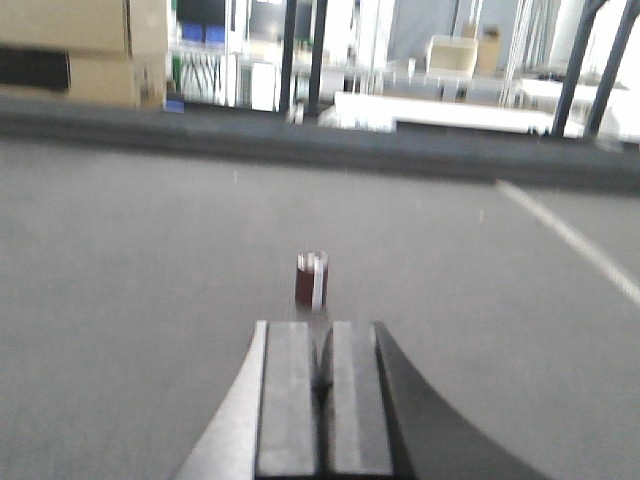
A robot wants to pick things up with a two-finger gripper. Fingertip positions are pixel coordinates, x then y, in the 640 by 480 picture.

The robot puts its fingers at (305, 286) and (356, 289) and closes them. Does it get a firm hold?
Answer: No

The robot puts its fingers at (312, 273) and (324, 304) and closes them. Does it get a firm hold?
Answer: Yes

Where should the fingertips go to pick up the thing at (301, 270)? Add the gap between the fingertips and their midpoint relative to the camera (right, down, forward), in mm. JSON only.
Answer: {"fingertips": [[283, 286], [336, 290]], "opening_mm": 50, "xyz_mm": [-7, 61, 467]}

